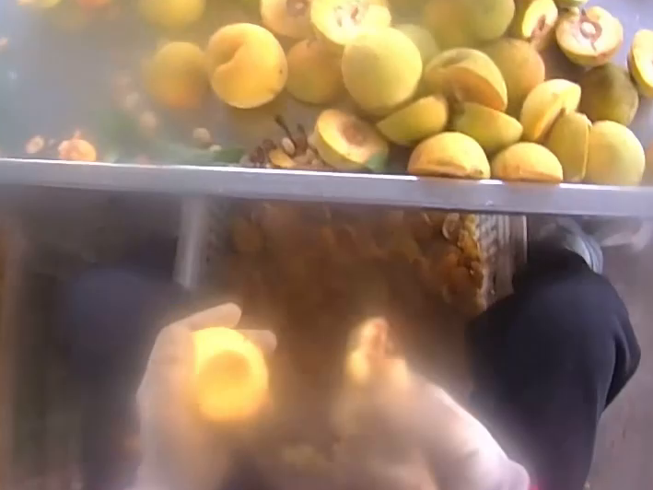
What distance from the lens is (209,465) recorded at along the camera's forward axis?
34.7 cm

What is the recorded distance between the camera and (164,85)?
453 mm

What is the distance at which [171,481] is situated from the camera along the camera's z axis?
0.332m

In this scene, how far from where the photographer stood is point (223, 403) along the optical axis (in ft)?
1.172

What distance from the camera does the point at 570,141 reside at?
409mm

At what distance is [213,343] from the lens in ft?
1.216

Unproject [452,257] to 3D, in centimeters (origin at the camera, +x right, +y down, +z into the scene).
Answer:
(15.7, 1.8, 68.8)

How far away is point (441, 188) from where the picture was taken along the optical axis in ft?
1.313

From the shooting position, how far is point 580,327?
1.232 feet

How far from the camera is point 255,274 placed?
70.9 centimetres
